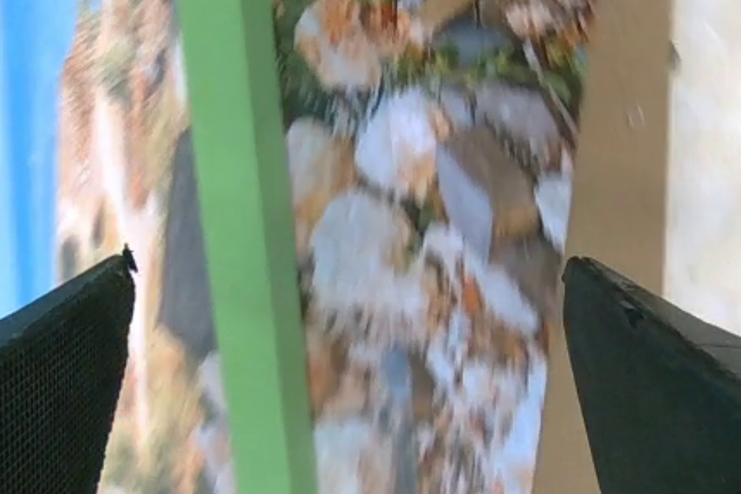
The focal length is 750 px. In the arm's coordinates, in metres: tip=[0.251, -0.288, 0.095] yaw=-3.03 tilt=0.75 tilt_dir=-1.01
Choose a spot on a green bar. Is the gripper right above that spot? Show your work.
Green bar: at (221, 111)
Spot straight below the gripper: (448, 196)
Error right in the image ≈ -0.068 m
Error up in the image ≈ 0.023 m
Image right, in the arm's axes = (cos(yaw), sin(yaw)) = (cos(-3.03), sin(-3.03)) = (-0.994, -0.111)
Image up, in the arm's axes = (-sin(yaw), cos(yaw)) = (0.111, -0.994)
Move = error right × image right + error up × image up = -0.068 × (-0.994, -0.111) + 0.023 × (0.111, -0.994) = (0.070, -0.015) m
Target = tip + move = (0.251, -0.288) + (0.070, -0.015) = (0.321, -0.303) m
Length of the move = √(0.070² + (-0.015)²) = 0.072 m
Lined up (within 0.02 m)? 0.072 ≥ 0.02, so no
